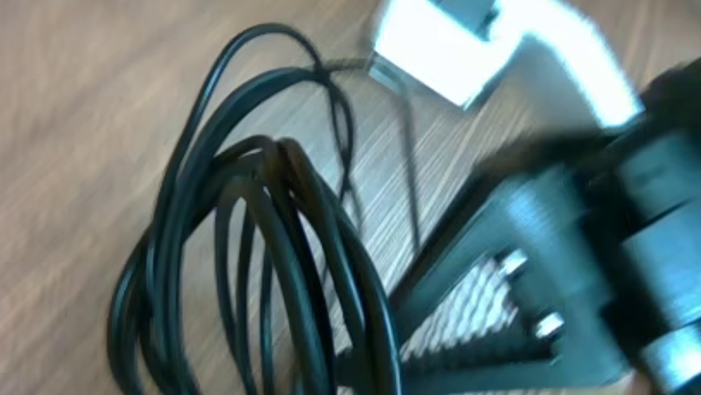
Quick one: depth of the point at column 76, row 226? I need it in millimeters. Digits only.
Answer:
245
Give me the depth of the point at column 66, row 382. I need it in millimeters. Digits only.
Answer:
222
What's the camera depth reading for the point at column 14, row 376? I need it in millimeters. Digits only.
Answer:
215
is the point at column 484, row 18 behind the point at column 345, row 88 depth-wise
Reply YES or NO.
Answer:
NO.
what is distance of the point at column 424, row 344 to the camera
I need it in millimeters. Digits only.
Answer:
169
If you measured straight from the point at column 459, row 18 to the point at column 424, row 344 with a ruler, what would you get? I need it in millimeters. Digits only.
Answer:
94
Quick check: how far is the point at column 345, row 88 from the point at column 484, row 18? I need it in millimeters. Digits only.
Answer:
204
